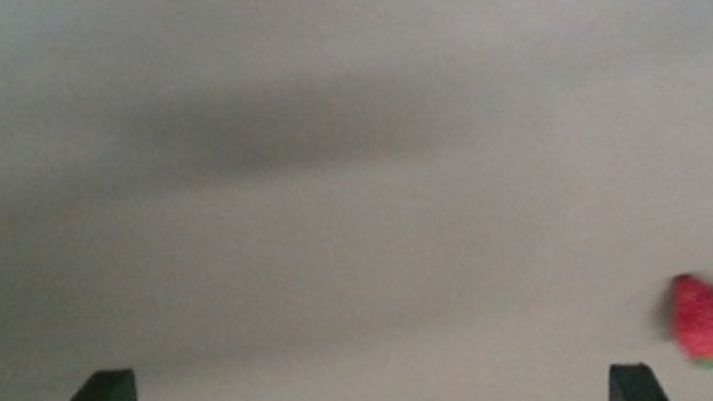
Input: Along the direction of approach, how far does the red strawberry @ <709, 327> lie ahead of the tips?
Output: 158 millimeters
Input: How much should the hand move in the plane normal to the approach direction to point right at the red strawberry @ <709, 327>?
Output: 128 millimeters right, then 60 millimeters down
